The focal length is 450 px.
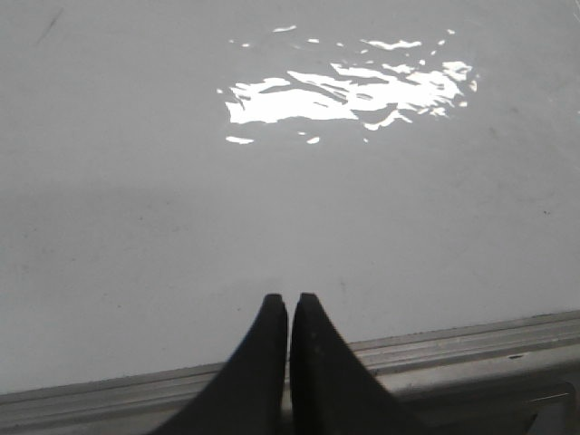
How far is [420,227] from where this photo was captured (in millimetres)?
190

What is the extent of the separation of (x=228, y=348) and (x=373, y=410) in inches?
4.33

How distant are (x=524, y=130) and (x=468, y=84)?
32mm

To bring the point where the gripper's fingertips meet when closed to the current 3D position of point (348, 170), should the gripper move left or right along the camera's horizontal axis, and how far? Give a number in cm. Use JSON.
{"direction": "right", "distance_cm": 2.5}

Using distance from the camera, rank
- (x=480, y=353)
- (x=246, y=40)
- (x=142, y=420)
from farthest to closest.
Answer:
(x=246, y=40), (x=480, y=353), (x=142, y=420)

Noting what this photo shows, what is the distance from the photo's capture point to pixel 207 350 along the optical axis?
167 mm

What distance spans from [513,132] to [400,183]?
0.187ft

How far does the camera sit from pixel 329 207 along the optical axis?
0.611 feet

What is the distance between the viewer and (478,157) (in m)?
0.197

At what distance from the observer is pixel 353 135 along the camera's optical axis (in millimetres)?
192

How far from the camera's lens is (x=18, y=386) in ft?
0.505

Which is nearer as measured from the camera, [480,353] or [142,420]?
[142,420]

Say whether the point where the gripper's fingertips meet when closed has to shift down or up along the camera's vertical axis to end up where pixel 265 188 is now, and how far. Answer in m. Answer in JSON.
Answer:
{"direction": "up", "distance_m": 0.038}

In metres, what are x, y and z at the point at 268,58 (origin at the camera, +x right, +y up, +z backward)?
(-0.009, 0.061, -0.193)

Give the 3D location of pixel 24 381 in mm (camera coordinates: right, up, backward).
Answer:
(-91, -63, -155)

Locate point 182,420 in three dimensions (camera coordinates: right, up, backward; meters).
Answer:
(-0.015, -0.031, -0.063)

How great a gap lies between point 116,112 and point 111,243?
52mm

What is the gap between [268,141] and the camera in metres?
0.187

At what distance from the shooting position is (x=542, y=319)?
0.181 meters

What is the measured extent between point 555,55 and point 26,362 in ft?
0.825

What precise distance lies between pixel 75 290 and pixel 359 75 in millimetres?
144

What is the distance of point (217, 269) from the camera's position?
0.579 feet

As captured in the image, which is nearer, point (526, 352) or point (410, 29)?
point (526, 352)

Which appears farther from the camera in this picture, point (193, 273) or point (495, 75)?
point (495, 75)

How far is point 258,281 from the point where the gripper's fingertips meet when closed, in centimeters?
6.2

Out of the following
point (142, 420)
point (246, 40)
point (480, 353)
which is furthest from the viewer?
point (246, 40)

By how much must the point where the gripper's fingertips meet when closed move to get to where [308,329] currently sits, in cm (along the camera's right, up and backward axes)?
(0.4, 0.6, 2.4)
